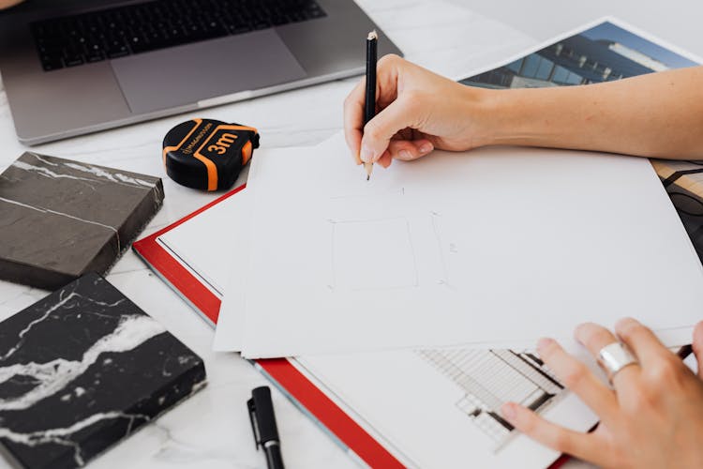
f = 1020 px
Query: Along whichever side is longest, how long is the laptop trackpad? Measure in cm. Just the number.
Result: 15.6
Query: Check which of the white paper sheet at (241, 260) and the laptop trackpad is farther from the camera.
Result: laptop trackpad
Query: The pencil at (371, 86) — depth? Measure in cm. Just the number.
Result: 76.4
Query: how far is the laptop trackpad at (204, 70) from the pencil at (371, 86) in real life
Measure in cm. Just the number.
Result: 20.0
